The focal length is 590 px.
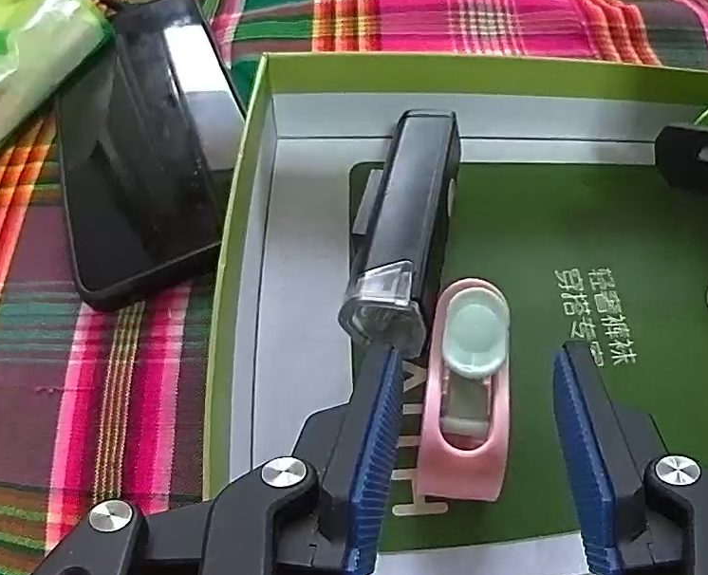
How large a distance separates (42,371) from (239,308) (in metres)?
0.079

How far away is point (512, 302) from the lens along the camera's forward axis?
0.154 m

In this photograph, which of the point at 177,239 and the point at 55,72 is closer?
the point at 177,239

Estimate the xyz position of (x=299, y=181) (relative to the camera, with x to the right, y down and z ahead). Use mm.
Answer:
(-17, -32, 179)

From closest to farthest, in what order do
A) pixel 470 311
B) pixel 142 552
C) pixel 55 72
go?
1. pixel 142 552
2. pixel 470 311
3. pixel 55 72

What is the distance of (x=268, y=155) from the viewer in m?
0.170

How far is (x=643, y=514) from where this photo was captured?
0.071 m

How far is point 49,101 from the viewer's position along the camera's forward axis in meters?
0.225

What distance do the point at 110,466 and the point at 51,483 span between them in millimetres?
20

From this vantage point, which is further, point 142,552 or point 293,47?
point 293,47

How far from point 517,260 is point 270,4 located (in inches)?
7.03

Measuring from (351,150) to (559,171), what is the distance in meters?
0.068

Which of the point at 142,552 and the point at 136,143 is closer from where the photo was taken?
the point at 142,552

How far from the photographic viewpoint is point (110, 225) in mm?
178

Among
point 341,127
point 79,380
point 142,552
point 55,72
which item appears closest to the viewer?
point 142,552

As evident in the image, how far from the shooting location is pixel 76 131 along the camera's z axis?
0.667ft

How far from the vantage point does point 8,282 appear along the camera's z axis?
17.9 centimetres

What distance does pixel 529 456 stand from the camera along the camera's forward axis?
132 mm

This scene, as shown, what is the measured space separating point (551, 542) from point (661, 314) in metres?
0.073

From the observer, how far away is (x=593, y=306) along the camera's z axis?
0.500ft

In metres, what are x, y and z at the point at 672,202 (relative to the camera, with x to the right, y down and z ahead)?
(0.105, -0.027, 0.171)

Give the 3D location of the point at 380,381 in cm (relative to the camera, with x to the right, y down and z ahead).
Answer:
(0.4, 1.7, 10.5)

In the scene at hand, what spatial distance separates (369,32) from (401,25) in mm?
15
